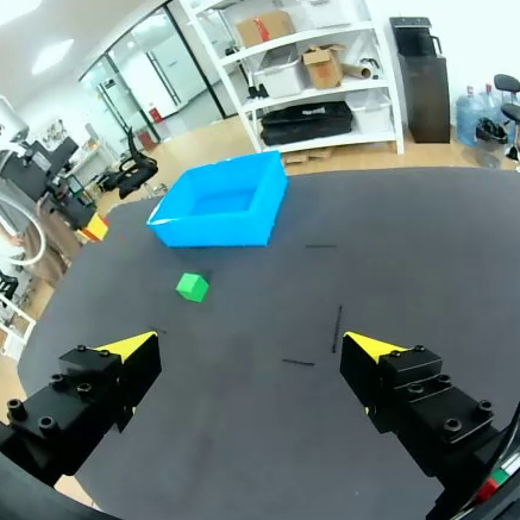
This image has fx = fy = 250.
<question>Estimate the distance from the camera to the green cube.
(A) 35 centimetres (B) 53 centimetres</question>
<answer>A</answer>
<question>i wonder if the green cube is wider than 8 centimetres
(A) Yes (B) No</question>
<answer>B</answer>
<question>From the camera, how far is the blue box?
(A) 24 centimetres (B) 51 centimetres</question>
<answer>B</answer>
